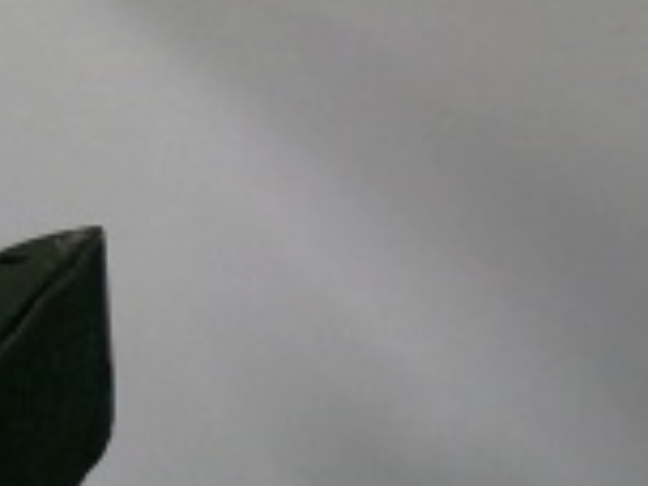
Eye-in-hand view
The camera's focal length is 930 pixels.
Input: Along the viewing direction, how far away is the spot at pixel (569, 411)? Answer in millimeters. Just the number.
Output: 149
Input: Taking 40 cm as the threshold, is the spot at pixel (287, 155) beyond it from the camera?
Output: no
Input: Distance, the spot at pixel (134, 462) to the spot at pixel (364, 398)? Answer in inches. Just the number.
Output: 1.6
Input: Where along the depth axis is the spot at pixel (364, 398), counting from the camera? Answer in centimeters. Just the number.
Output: 15.8
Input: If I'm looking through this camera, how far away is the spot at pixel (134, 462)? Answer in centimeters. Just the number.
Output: 16.0
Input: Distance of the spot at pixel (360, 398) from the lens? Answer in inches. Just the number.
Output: 6.2
